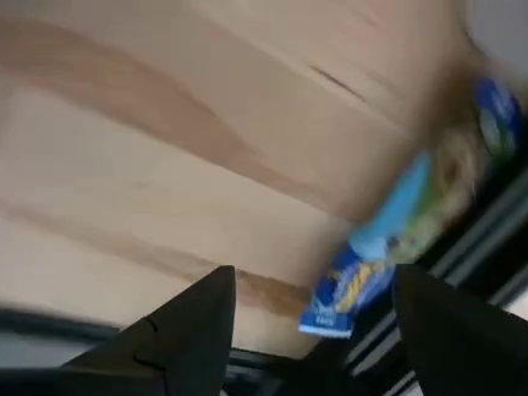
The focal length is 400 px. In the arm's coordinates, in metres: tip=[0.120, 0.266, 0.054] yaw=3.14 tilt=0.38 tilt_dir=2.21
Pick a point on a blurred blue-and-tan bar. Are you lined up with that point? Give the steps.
Blurred blue-and-tan bar: pixel (411, 232)
Spot straight below the gripper: (275, 168)
Offset right in the picture ≈ 0.063 m
Offset up in the picture ≈ -0.040 m
Picture right, in the arm's axes = (cos(yaw), sin(yaw)) = (cos(3.14), sin(3.14)) = (-1.000, 0.002)
Picture up, in the arm's axes = (-sin(yaw), cos(yaw)) = (-0.002, -1.000)
Move = offset right * picture right + offset up * picture up = 0.063 * (-1.000, 0.002) + (-0.040) * (-0.002, -1.000) = (-0.063, 0.040) m
New position = tip + move = (0.120, 0.266) + (-0.063, 0.040) = (0.057, 0.306) m
Length of the move = sqrt((-0.063)^2 + 0.040^2) = 0.075 m
Lined up (within 0.02 m)? 0.075 >= 0.02, so no
